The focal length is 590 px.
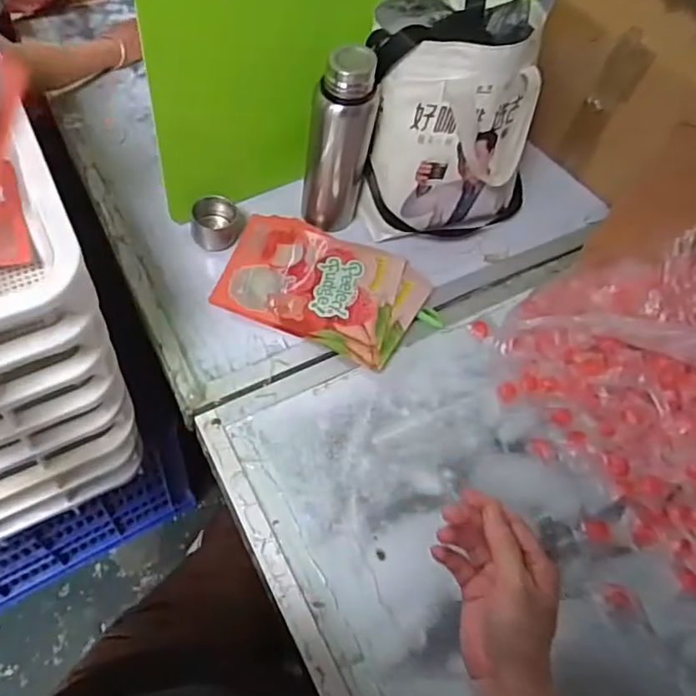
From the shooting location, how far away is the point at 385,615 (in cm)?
59.6

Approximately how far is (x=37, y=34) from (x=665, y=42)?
1029 mm

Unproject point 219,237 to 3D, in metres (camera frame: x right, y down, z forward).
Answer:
(-0.181, -0.156, 0.793)

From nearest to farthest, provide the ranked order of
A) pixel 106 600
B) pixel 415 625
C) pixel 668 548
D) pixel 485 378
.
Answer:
pixel 415 625, pixel 668 548, pixel 485 378, pixel 106 600

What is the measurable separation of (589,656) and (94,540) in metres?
0.872

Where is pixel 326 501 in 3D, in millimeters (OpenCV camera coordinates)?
(-26, 161, 639)

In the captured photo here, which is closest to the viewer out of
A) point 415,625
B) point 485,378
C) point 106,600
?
point 415,625

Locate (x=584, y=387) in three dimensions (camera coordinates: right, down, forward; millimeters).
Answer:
(259, 41, 708)

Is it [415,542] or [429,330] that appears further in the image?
[429,330]

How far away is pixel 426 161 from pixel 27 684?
112.1 cm

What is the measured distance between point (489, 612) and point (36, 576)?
0.958 meters

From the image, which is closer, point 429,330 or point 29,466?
point 29,466

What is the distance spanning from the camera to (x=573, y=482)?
27.04 inches

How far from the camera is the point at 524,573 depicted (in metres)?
0.469

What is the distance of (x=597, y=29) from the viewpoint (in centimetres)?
81.2

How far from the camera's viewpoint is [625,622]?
2.022ft

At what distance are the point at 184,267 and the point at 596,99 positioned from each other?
0.618 m

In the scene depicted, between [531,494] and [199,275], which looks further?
[199,275]

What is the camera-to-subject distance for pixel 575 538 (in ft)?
2.181

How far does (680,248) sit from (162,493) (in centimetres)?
91.4

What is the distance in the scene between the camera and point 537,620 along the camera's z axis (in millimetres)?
444

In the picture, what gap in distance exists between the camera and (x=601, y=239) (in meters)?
0.760

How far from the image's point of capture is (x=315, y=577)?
600 mm
